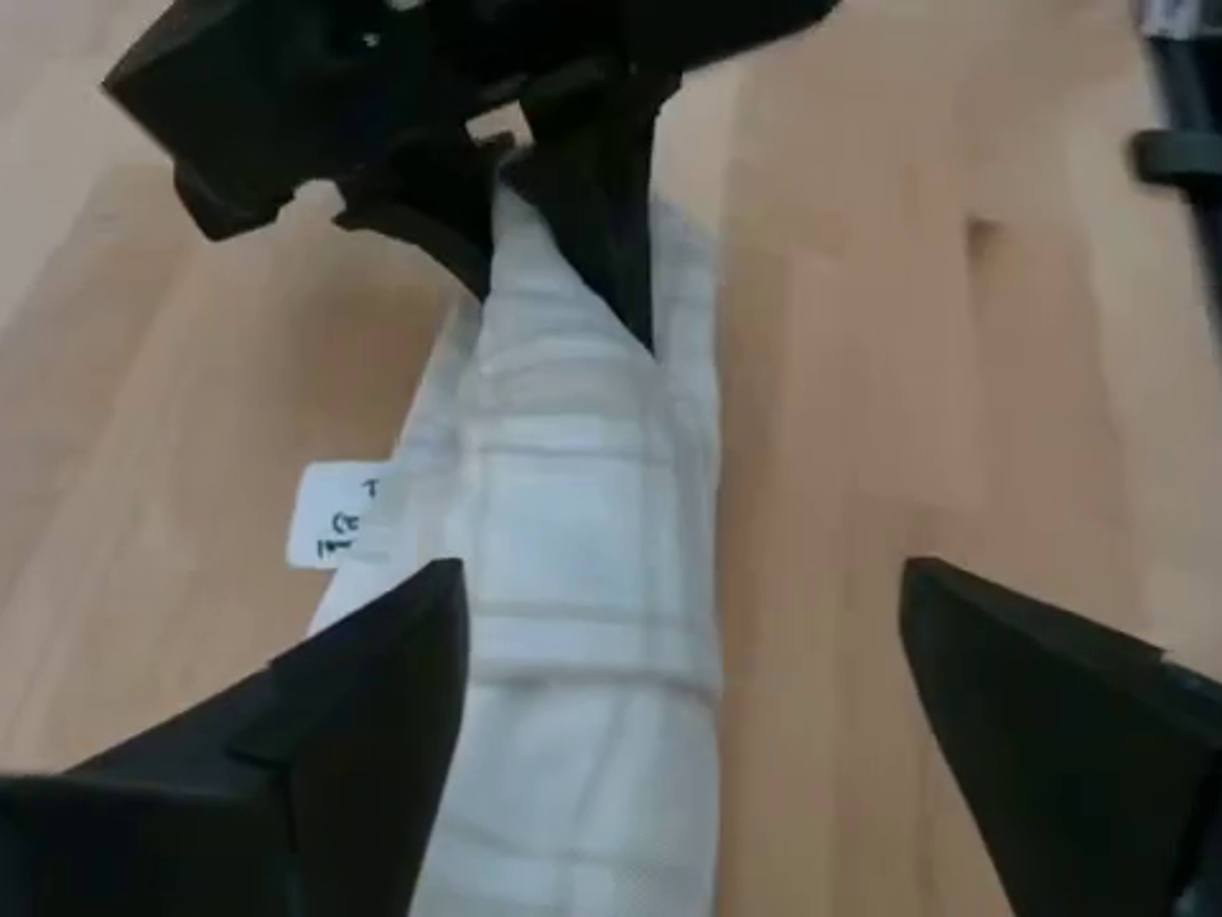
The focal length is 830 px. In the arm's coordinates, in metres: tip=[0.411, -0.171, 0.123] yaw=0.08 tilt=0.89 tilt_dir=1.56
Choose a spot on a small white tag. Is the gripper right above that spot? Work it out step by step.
Small white tag: pixel (347, 510)
Going straight down, the gripper lands at: (600, 786)
Gap right in the image ≈ -0.076 m
Gap up in the image ≈ 0.078 m
Image right, in the arm's axes = (cos(yaw), sin(yaw)) = (cos(0.08), sin(0.08)) = (0.997, 0.080)
Image up, in the arm's axes = (-sin(yaw), cos(yaw)) = (-0.080, 0.997)
Move = gap right × image right + gap up × image up = -0.076 × (0.997, 0.080) + 0.078 × (-0.080, 0.997) = (-0.082, 0.072) m
Target = tip + move = (0.411, -0.171) + (-0.082, 0.072) = (0.329, -0.099) m
Distance to move = √((-0.082)² + 0.072²) = 0.109 m
Lined up (within 0.02 m)? 0.109 ≥ 0.02, so no
